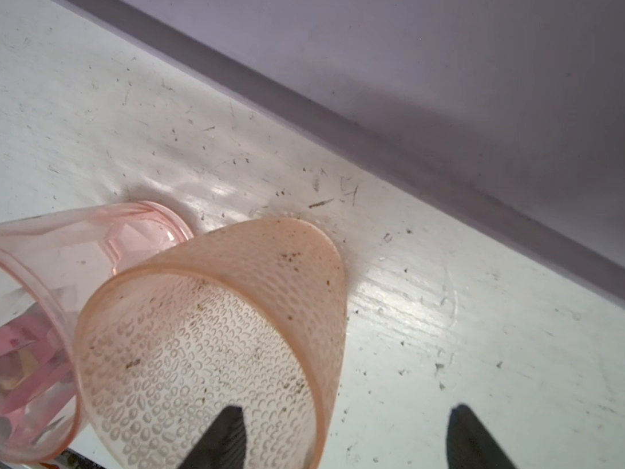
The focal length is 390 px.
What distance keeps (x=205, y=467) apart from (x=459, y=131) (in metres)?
0.120

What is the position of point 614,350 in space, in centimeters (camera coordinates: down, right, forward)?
(4.3, 12.0, 14.6)

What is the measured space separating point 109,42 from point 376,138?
121mm

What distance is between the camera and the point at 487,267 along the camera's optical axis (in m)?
0.151

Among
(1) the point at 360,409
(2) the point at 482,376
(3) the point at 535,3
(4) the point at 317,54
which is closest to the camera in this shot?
(3) the point at 535,3

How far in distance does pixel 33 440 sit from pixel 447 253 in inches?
6.39

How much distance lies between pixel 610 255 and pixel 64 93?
0.777 ft

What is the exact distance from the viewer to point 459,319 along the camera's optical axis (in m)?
0.162

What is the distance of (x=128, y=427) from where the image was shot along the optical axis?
0.423 ft

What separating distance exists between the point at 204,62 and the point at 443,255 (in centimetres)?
11.9

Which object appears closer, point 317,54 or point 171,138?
point 317,54

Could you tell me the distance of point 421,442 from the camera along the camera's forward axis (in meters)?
0.188

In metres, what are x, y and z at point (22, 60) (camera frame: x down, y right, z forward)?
(-0.075, -0.131, 0.184)

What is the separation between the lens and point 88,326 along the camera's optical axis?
0.114 m

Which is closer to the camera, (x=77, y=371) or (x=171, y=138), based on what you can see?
(x=77, y=371)

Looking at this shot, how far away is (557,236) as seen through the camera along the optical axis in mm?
132

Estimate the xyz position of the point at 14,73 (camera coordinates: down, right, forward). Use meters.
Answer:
(-0.071, -0.137, 0.187)

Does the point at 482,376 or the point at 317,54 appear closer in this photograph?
the point at 317,54

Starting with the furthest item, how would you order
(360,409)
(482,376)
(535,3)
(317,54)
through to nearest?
(360,409) → (482,376) → (317,54) → (535,3)

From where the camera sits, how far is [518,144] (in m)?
0.130

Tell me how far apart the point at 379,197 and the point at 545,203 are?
61mm

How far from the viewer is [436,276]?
15.9 centimetres

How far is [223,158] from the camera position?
170mm
